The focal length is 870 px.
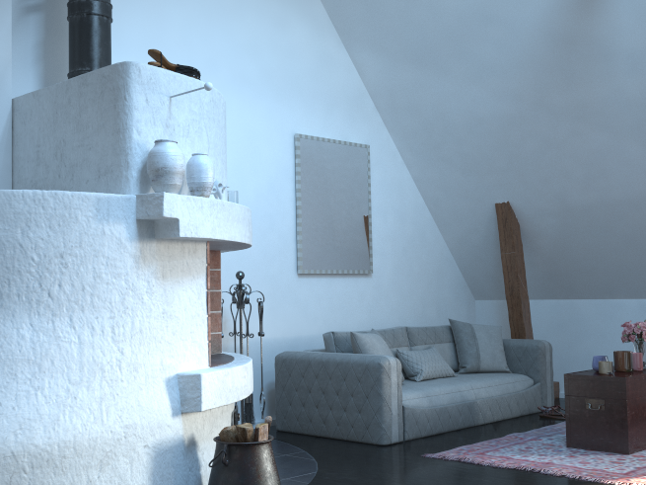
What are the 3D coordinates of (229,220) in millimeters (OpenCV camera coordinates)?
(-532, -123, 4935)

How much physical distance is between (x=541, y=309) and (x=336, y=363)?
3211 mm

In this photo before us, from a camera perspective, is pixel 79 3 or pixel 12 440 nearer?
pixel 12 440

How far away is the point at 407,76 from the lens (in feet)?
25.7

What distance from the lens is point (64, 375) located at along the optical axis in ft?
13.5

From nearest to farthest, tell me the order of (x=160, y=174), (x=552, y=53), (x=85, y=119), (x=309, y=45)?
1. (x=160, y=174)
2. (x=85, y=119)
3. (x=552, y=53)
4. (x=309, y=45)

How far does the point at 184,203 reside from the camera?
4547 mm

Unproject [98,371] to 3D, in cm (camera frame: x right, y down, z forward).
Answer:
(-110, 63, 423)

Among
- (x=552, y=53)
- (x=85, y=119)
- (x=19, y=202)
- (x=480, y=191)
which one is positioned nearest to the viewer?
(x=19, y=202)

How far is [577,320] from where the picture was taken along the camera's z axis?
857 cm

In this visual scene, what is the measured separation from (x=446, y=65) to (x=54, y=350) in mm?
4628

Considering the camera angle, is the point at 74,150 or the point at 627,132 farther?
the point at 627,132

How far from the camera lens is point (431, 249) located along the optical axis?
28.9ft

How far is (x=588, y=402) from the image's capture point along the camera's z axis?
5888mm

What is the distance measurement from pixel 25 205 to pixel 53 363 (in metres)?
0.77

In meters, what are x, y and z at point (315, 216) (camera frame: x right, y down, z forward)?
(-0.07, -0.22, 7.53)

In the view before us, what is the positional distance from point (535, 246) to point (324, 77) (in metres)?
2.56

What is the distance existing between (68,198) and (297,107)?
11.6 ft

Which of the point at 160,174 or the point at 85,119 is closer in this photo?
the point at 160,174

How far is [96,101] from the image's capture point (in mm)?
4702

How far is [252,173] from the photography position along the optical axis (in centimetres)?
706

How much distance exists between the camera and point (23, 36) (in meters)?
5.60

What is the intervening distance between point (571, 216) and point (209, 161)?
14.1ft
